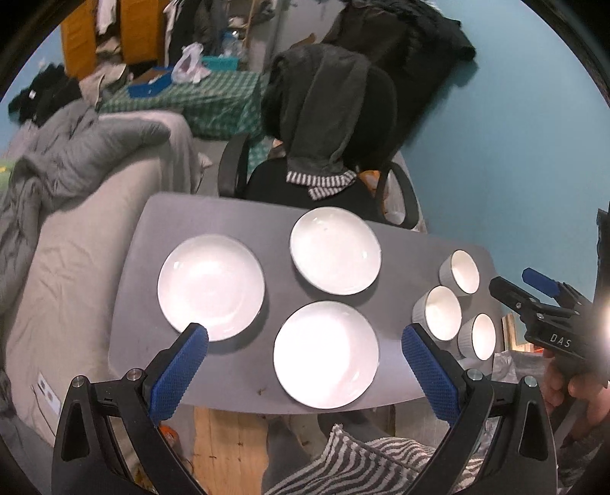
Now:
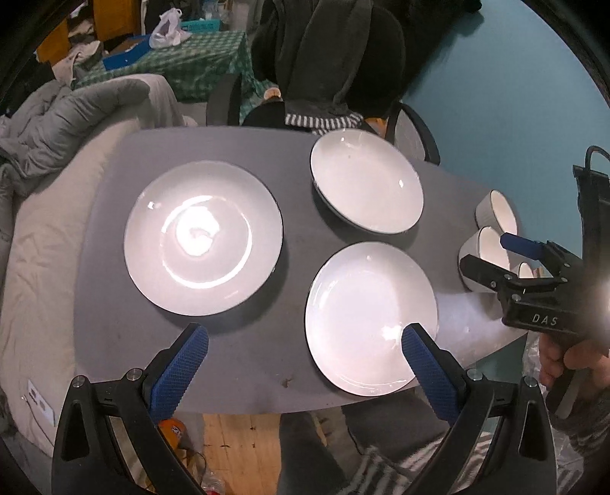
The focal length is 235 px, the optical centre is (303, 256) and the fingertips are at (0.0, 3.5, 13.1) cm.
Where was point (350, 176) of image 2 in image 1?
[322, 247]
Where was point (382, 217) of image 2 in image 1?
[341, 282]
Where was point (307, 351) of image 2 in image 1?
[274, 373]
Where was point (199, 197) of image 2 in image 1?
[209, 261]
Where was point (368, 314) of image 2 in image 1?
[323, 351]
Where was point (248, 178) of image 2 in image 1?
[243, 251]
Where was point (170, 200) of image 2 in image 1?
[189, 261]
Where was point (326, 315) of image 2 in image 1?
[292, 348]
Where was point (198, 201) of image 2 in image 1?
[208, 264]
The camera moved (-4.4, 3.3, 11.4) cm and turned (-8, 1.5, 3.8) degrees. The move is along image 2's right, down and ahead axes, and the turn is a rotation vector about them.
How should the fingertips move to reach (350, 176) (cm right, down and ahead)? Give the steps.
Same point in image 1: (322, 247)
Lens distortion: too large to triangulate
Depth by eye ~ 30.5 cm
Right of the camera ~ 6.5 cm
Down from the camera ~ -11.1 cm
From the fingertips = (right, down, depth) - fingertips = (6.5, -11.1, 30.5) - (0.0, 3.5, 13.1) = (6.5, -14.6, 17.4) cm
Between the fingers? no
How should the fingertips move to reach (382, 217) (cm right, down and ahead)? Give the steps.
Same point in image 1: (341, 282)
Lens distortion: small
Corrected for the turn = (341, 282) rotated by (8, -1.5, -3.8) degrees = (335, 247)
Disparity in x = 335 - 382 = -47 px
Pixels from centre = 335 - 303 = 32 px
Depth = (focal length * move right - pixels from centre * move ahead) / disparity = (235 * (-4.4) - 32 * 11.4) / (-47) = (-1034 - 364.8) / (-47) = -1398.8 / (-47) = 29.8 cm
Right of the camera ~ 10.4 cm
Down from the camera ~ -5.1 cm
From the fingertips = (right, down, depth) - fingertips = (10.4, -5.1, 29.8) - (0.0, 3.5, 13.1) = (10.4, -8.6, 16.7) cm
Between the fingers? no
